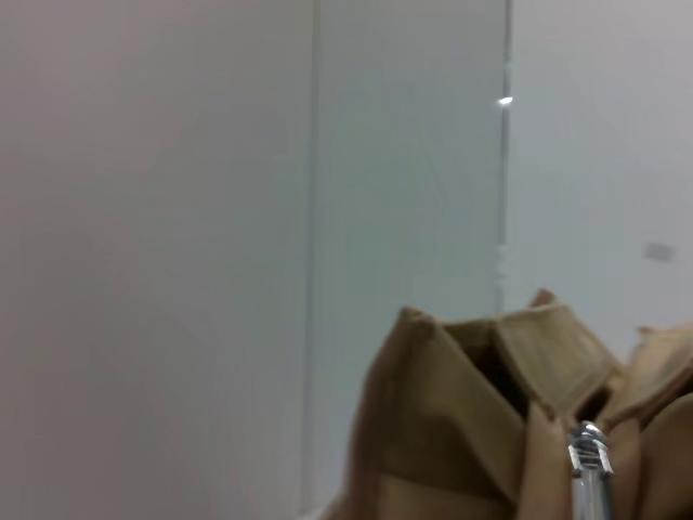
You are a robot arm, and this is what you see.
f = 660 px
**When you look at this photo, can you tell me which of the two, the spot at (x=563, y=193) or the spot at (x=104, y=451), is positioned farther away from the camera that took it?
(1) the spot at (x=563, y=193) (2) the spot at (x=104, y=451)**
1

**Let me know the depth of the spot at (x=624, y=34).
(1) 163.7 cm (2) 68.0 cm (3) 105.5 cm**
2

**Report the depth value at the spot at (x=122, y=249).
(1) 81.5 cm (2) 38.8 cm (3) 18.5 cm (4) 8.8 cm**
2

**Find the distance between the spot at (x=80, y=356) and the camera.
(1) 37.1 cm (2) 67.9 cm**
1

